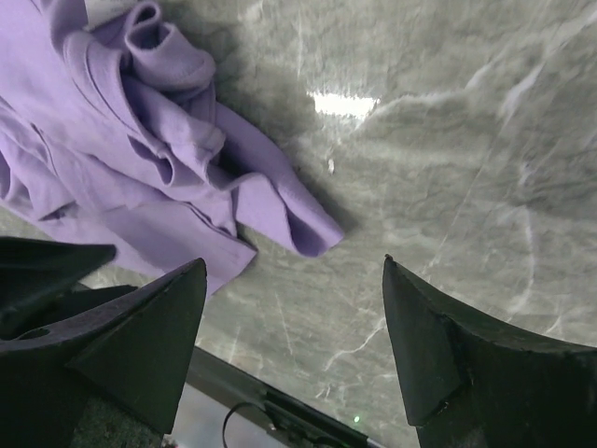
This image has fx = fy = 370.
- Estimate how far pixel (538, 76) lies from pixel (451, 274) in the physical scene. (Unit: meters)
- approximately 0.105 m
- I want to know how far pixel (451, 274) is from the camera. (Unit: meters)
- approximately 0.198 m
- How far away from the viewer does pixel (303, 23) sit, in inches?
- approximately 6.5 in
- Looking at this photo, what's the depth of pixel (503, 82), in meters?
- approximately 0.138 m
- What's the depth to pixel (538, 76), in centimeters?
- approximately 13.1 cm
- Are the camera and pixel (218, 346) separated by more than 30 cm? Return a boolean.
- true
